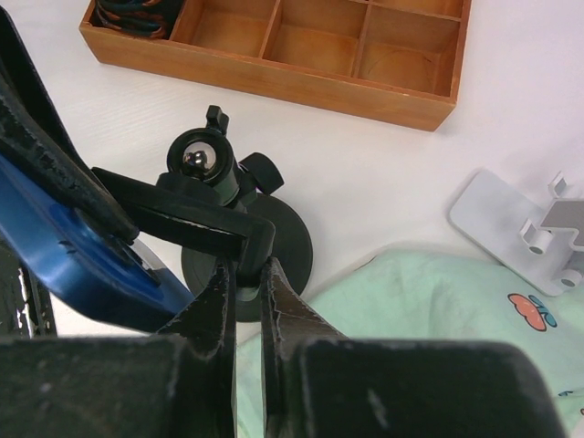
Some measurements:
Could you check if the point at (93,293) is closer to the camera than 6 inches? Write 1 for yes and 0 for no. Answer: 1
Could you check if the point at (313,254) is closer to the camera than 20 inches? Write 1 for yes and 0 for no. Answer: 1
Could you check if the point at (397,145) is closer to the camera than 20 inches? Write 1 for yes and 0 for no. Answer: 1
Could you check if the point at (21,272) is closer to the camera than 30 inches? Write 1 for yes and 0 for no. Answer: 1
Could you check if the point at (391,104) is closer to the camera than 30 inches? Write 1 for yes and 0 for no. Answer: 1
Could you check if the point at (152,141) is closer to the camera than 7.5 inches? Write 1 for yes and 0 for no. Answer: 0
